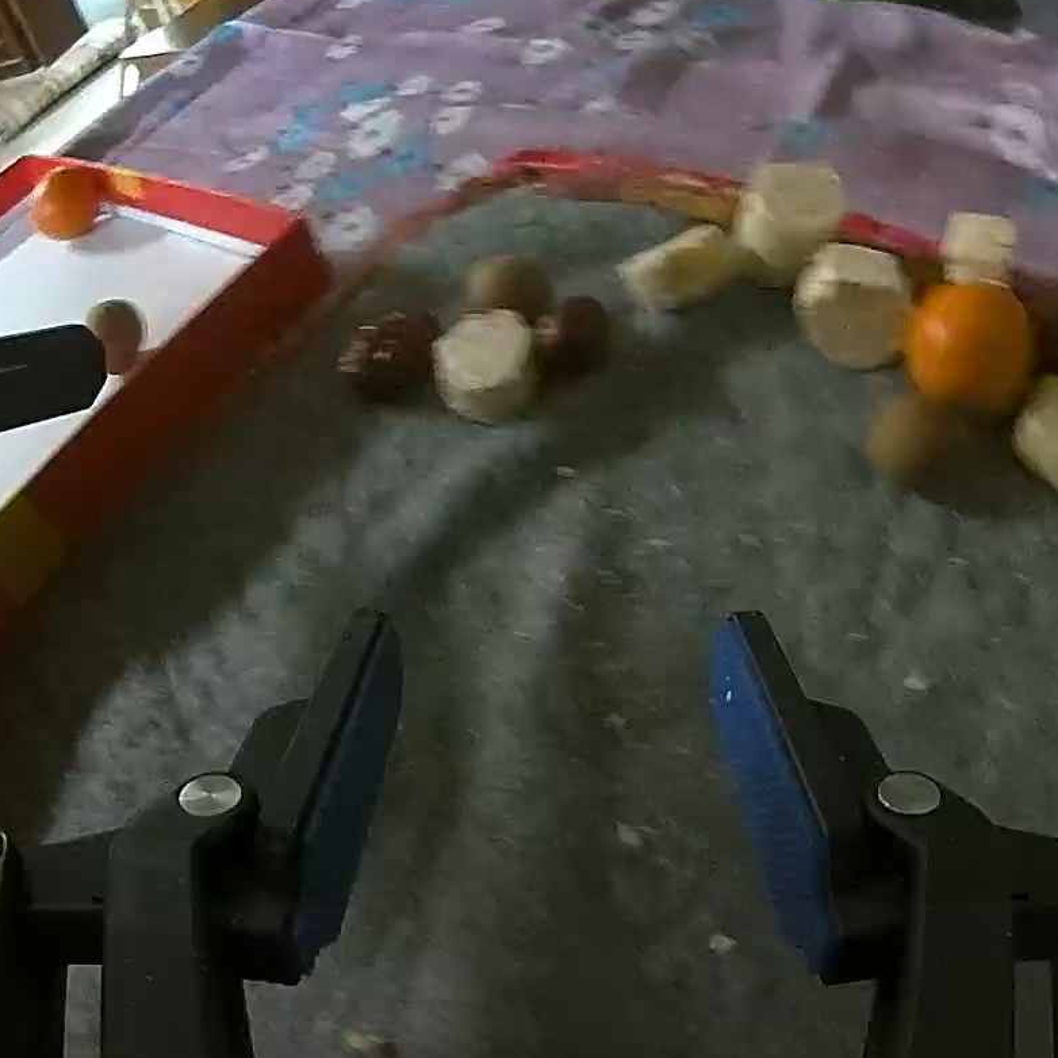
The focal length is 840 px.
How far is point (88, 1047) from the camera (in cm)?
12.6
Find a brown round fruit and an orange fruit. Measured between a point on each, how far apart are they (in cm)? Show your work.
Brown round fruit: at (502, 284), depth ≈ 22.5 cm
Orange fruit: at (968, 333), depth ≈ 17.2 cm
Gap across the image ≈ 10.9 cm
Depth gap = 22.5 - 17.2 = 5.3 cm
Total distance = sqrt(gap across the image^2 + depth gap^2) = sqrt(10.9^2 + 5.3^2) = 12.1 cm
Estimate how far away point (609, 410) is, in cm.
21.2
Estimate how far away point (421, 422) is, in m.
0.224
